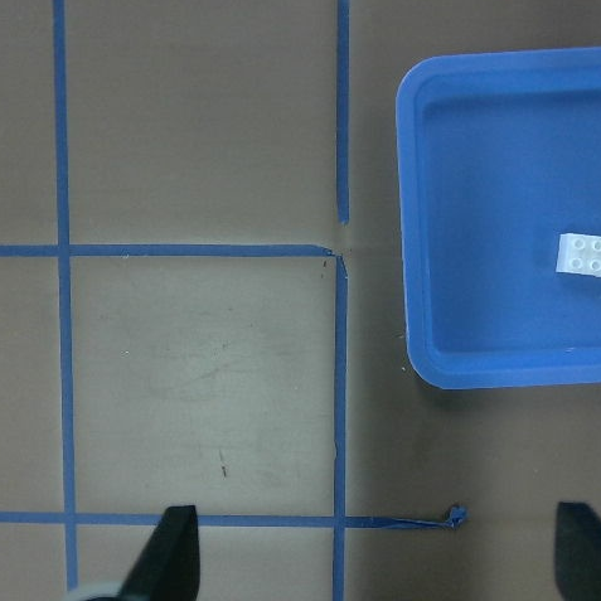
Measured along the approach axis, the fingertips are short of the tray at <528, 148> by 0.347 metres.
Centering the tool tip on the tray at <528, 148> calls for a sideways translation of 0.151 metres right.
